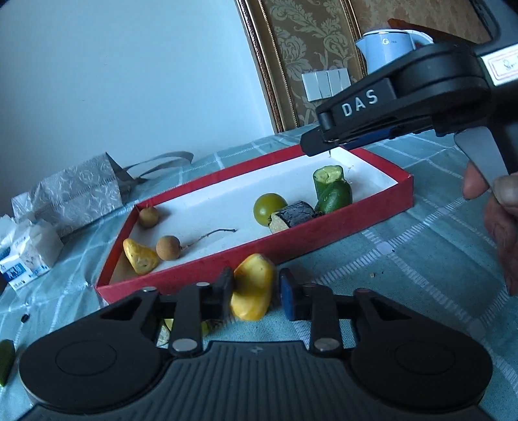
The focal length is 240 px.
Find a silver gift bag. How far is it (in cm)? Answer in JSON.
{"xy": [73, 198], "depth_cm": 39.4}
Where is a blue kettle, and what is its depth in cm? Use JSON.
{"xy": [380, 47], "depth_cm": 38.4}
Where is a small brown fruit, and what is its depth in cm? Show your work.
Location: (168, 244)
Edge pixels: (168, 235), (168, 260)
Size in the image = 260 − 235 = 25 px
Real size ≈ 2.5 cm
Depth = focal length × real size ÷ size in the image = 240 × 2.5 ÷ 25 = 24.0 cm
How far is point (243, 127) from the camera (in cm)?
73.2
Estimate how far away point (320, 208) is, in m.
0.22
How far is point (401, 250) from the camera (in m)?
0.17
